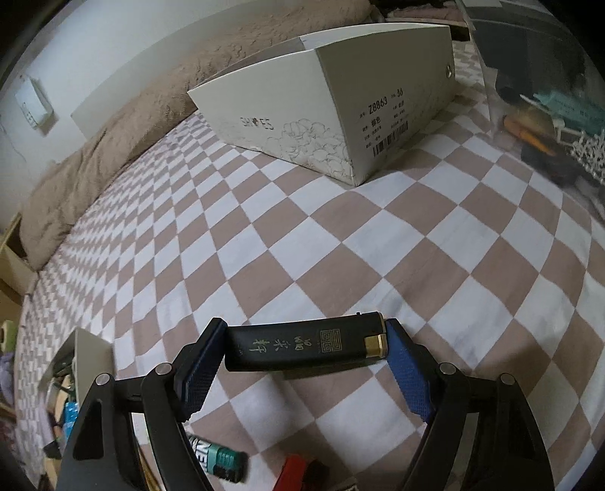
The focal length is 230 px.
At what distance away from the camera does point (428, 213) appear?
0.459ft

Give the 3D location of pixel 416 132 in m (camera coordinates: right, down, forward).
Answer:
(0.113, -0.129, 0.192)

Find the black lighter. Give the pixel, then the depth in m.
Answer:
(306, 349), 0.100 m

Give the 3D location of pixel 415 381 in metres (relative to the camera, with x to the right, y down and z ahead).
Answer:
(0.039, 0.043, 0.067)

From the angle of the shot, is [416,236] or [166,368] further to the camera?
[416,236]

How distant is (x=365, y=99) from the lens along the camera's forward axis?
5.22 inches

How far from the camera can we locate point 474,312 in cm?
9.8

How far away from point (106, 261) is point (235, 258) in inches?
11.42

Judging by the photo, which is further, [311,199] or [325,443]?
[311,199]

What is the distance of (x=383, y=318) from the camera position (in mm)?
117

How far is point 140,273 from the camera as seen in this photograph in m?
0.221

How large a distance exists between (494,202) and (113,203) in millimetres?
693

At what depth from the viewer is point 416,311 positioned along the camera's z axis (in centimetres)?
11.2

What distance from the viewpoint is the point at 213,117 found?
0.276m

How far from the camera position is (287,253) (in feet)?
0.535

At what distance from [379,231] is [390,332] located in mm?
71

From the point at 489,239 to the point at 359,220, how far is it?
0.091 metres

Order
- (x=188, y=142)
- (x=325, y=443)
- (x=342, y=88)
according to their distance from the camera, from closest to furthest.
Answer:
1. (x=325, y=443)
2. (x=342, y=88)
3. (x=188, y=142)

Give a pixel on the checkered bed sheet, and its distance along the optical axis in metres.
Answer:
(377, 245), 0.141 metres
